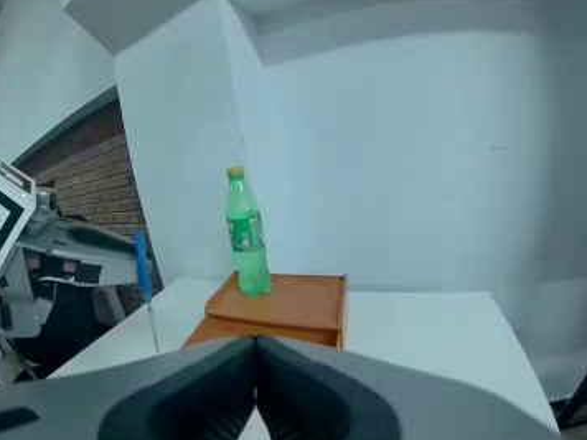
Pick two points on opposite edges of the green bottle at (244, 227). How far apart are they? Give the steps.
Actual size ≈ 23.3 cm
Endpoints: (234, 166), (256, 293)
Apparent size = √((256 - 234)² + (293 - 166)²) = 129 px
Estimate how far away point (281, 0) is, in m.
0.52
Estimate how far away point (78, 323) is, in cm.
73.4
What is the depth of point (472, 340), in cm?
30.6
